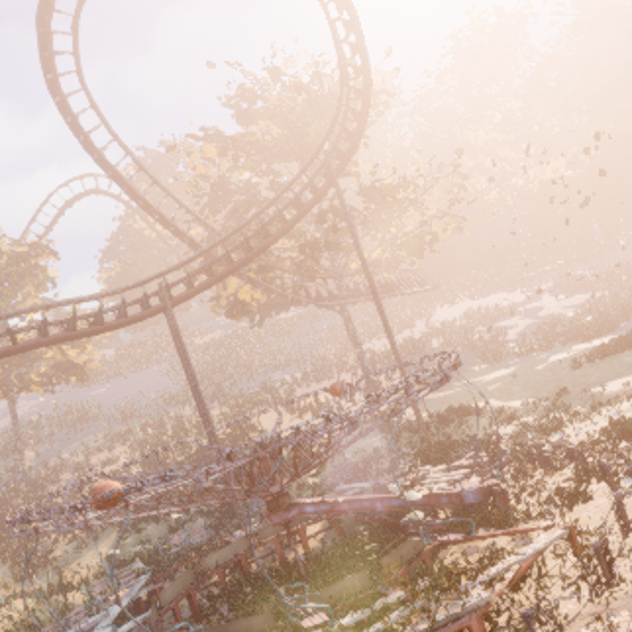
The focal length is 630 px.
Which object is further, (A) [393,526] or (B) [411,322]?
(B) [411,322]

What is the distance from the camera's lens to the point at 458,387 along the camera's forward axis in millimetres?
34917

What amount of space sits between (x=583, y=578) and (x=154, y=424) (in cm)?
4302

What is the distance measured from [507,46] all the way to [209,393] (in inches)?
1724

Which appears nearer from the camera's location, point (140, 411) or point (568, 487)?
point (568, 487)

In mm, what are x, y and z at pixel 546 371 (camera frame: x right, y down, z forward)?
(11130, 2723, 28925)

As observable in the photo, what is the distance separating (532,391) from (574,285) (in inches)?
1116

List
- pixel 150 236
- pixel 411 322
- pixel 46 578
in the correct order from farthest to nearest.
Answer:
pixel 150 236, pixel 411 322, pixel 46 578

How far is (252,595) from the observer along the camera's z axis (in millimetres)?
15952

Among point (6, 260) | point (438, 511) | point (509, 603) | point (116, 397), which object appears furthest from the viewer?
point (116, 397)

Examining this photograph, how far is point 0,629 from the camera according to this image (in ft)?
72.7

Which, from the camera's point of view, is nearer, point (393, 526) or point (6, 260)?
point (393, 526)

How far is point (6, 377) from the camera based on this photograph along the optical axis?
4258 cm

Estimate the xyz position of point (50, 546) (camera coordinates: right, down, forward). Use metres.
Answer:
(-11.80, 10.50, 29.40)

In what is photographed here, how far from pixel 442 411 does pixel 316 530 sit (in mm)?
10768

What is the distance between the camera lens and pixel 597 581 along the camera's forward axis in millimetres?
9083

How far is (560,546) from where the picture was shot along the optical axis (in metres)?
11.2

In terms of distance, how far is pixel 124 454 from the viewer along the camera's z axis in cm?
4359

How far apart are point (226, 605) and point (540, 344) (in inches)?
1083

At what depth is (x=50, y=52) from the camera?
87.2 feet

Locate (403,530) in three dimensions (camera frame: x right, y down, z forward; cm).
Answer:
(215, 515, 1465)

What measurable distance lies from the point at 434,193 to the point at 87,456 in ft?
96.4

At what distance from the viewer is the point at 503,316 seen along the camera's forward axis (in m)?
48.6
